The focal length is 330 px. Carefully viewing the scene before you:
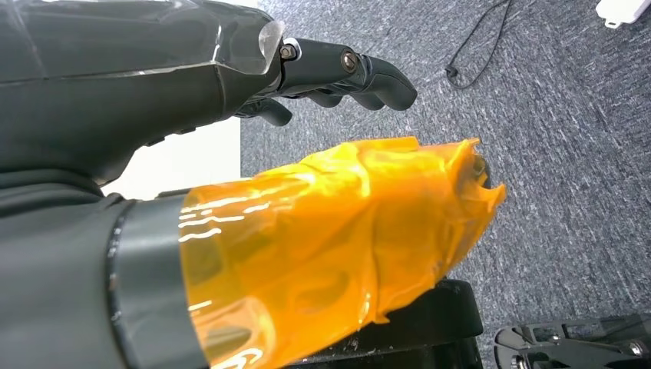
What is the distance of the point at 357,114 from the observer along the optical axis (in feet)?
2.546

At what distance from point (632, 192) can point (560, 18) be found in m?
0.282

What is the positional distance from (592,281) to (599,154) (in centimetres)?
16.4

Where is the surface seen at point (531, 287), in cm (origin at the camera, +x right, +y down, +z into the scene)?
(28.6, 14.0, 45.8)

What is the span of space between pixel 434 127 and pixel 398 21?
29.1cm

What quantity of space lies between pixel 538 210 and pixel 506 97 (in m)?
0.190

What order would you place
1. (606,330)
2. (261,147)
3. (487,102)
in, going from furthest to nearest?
1. (261,147)
2. (487,102)
3. (606,330)

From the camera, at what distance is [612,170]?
42.0 centimetres

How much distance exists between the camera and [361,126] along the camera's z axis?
2.495ft

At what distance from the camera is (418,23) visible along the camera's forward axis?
702mm

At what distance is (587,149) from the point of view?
44.2 centimetres

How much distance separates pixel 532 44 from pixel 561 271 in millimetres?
349

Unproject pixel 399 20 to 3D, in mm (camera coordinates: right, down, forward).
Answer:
(166, -373, 742)

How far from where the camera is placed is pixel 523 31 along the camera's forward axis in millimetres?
538

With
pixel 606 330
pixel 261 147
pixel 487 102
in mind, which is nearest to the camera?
pixel 606 330

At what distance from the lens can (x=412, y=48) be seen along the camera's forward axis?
0.698 m

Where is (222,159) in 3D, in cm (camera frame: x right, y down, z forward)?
(-35.3, -9.4, 113.9)

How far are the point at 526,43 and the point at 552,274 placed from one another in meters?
0.361

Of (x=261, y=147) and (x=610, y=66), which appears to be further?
(x=261, y=147)

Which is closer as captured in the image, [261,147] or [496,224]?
[496,224]

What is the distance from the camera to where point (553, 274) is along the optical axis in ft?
1.452

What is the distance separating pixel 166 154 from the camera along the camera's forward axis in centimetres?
101.8

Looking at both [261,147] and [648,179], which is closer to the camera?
[648,179]
